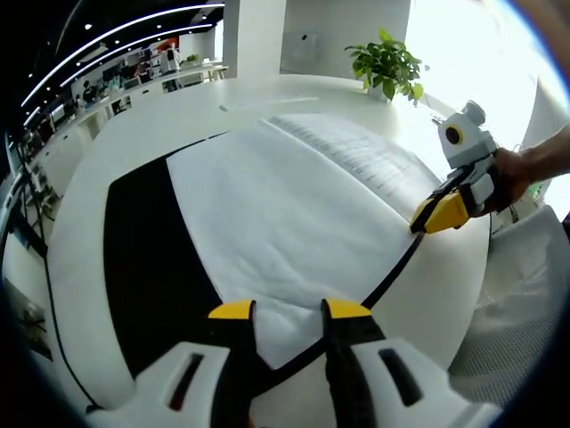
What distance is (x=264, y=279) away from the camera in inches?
5.23

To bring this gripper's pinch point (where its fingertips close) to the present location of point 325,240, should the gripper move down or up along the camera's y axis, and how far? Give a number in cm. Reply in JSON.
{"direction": "up", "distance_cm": 3.6}

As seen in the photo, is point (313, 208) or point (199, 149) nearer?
point (313, 208)

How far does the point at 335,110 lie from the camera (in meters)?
0.427

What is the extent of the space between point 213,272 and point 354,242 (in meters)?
0.121

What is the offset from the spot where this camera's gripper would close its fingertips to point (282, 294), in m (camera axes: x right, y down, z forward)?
(-0.007, 0.000, 0.010)

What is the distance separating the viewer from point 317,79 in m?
0.838

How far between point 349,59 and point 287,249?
2959 mm

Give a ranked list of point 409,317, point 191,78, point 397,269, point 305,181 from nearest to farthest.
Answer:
point 409,317
point 397,269
point 305,181
point 191,78

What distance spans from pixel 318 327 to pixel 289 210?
0.106m

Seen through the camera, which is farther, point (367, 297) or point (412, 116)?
point (412, 116)

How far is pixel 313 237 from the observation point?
159 mm

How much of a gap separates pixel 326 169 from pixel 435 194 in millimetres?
134

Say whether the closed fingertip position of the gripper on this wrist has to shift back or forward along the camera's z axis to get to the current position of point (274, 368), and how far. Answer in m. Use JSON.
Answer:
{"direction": "back", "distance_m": 0.025}

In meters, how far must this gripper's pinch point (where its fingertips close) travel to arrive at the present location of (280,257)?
0.040

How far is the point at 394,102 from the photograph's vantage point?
755 millimetres

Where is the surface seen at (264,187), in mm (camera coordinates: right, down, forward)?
(-24, -27, 196)

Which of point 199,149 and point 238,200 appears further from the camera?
point 199,149

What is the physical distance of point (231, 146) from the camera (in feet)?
0.821

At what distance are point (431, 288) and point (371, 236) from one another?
85 millimetres

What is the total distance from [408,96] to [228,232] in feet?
3.243

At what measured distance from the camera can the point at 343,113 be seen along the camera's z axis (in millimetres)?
413

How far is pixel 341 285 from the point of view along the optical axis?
0.132 m

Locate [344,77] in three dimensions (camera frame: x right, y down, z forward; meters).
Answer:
(0.828, -2.007, 2.142)

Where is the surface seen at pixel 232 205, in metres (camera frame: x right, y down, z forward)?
(-0.055, -0.008, 0.179)

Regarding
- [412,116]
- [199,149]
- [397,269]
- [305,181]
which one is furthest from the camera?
[412,116]

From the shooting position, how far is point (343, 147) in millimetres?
257
